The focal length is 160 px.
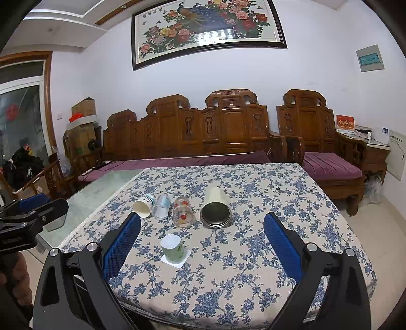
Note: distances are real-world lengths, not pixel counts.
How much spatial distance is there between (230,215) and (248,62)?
154.5 cm

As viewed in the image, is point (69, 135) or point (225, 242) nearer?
point (225, 242)

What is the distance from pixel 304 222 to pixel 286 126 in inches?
49.15

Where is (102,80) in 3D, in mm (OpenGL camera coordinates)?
(-1455, 1333, -1653)

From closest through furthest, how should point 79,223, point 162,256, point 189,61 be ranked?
point 162,256 < point 79,223 < point 189,61

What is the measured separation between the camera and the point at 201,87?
1.467m

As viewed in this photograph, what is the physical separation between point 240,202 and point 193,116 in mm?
1233

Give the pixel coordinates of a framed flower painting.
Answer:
[208,30]

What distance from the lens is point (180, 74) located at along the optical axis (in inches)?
57.52

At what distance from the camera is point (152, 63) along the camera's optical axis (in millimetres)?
1450

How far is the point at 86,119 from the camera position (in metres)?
1.634

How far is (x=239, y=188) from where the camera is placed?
0.639m

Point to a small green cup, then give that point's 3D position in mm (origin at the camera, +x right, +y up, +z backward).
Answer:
(172,248), at (-64, -168, -310)

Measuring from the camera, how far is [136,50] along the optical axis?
139.5cm

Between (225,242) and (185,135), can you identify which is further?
(185,135)

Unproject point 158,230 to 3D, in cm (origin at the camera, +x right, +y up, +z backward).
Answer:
(-13.6, -18.5, -45.0)

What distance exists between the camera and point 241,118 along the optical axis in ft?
4.715

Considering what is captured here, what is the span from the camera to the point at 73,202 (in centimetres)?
65.2

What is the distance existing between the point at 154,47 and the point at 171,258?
2021mm
